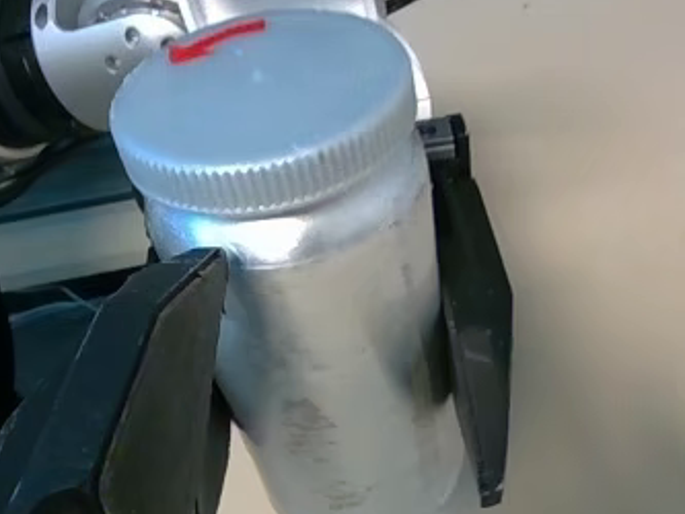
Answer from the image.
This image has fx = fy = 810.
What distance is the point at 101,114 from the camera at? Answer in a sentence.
Its depth is about 27.7 cm.
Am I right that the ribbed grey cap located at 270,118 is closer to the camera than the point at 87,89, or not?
Yes
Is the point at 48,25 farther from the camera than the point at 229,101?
Yes
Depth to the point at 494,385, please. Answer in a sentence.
The point at 494,385 sits about 16.1 cm away.
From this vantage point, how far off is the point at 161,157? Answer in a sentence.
The camera is 12.9 cm from the point at 161,157.
